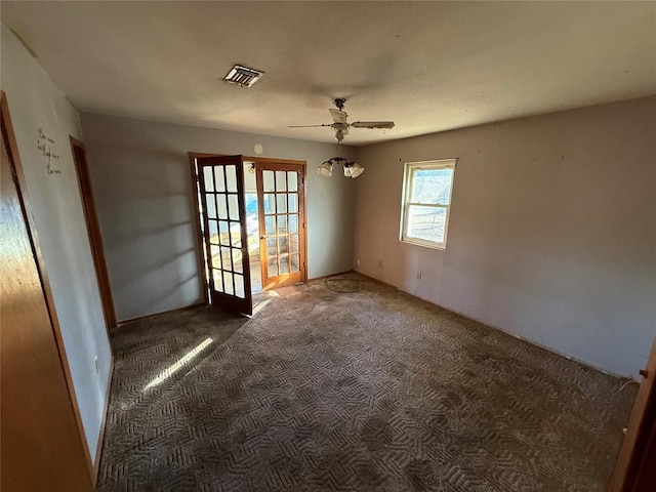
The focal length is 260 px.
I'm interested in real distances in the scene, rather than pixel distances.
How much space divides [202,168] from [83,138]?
44.3 inches

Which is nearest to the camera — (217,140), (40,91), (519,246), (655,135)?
(40,91)

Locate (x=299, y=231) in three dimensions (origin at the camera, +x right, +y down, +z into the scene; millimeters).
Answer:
(-482, -254, 4445)

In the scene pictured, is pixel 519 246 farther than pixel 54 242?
Yes

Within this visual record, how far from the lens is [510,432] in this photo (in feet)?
5.99

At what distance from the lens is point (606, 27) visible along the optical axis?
1.18 metres

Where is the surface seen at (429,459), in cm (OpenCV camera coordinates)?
(64, 134, 163)

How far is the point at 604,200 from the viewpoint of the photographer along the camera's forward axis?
226 cm

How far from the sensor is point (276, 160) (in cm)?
392

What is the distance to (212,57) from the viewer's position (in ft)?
4.91

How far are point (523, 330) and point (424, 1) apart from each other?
3222mm

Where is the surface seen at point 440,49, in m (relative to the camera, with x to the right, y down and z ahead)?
(0.60, -1.05, 1.39)

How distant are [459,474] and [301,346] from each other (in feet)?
5.39

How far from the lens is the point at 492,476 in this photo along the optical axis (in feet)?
5.08

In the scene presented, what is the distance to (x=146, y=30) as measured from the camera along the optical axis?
1239 millimetres

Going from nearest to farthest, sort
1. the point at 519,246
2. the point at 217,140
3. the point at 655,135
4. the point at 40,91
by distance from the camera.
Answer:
the point at 40,91
the point at 655,135
the point at 519,246
the point at 217,140

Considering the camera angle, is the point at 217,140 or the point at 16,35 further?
the point at 217,140

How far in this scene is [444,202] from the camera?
3.61 m

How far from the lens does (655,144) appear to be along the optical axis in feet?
6.54

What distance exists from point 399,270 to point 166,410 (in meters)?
3.45

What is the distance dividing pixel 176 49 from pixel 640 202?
11.4 feet

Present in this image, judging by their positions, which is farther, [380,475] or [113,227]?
[113,227]

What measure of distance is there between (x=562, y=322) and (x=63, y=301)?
13.2 ft
